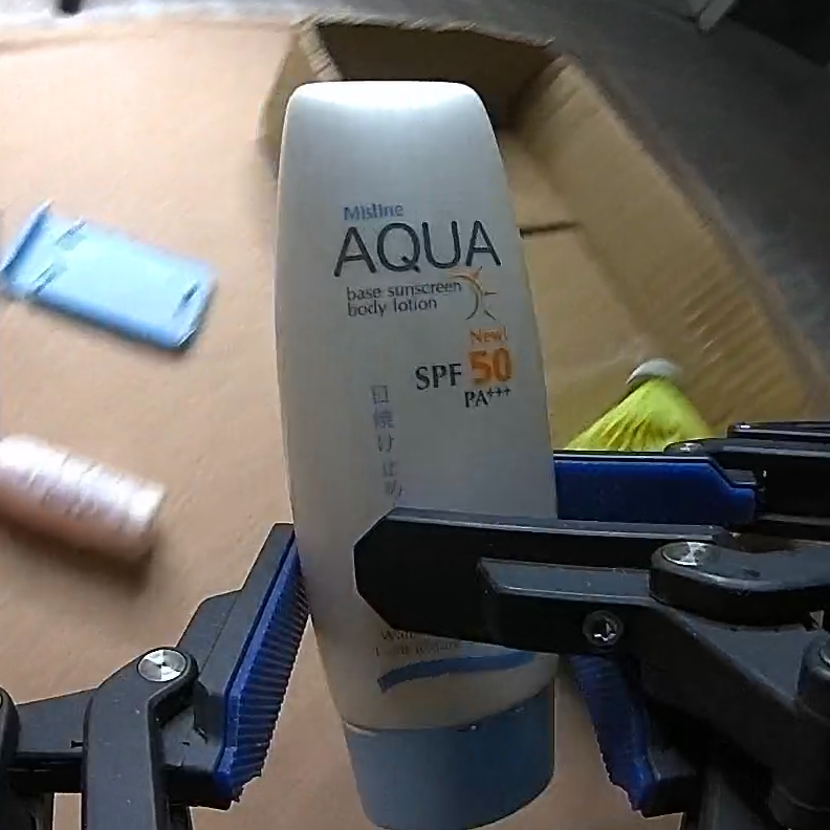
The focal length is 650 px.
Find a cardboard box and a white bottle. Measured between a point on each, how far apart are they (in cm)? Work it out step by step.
Cardboard box: at (632, 276), depth ≈ 33.2 cm
White bottle: at (406, 323), depth ≈ 9.9 cm
Offset in the image plane ≈ 11.9 cm
Depth offset = 33.2 − 9.9 = 23.3 cm
Straight-line distance = √(offset in the image plane² + depth offset²) = √(11.9² + 23.3²) = 26.2 cm
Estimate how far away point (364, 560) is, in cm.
9.5
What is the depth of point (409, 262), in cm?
10.0
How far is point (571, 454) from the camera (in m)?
0.127
